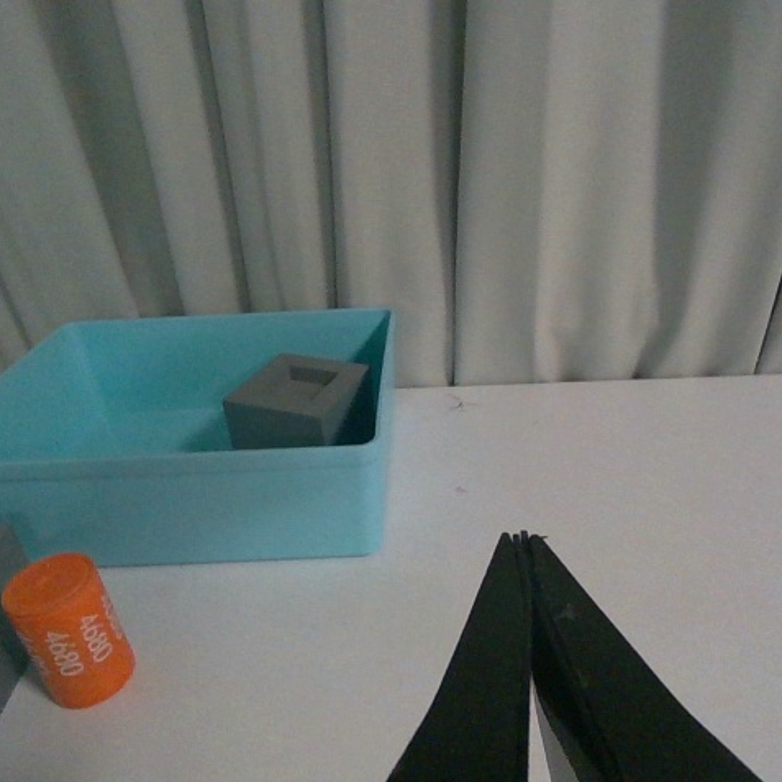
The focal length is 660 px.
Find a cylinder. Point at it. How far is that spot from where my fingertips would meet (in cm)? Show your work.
Where the fingertips would meet: pixel (493, 548), depth: about 10.0 cm
Cylinder: pixel (66, 633), depth: about 34.9 cm
Ahead = object depth - fingertip depth = 34.9 - 10.0 = 24.9 cm
Right of the fingertips: about -21.1 cm
Down from the fingertips: about 10.3 cm
Straight-line distance = sqrt(ahead^2 + right^2 + down^2) = sqrt(24.9^2 + (-21.1)^2 + 10.3^2) = 34.2 cm
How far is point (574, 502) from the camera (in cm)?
53.3
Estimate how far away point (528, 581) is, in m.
0.085
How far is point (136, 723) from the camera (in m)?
0.372
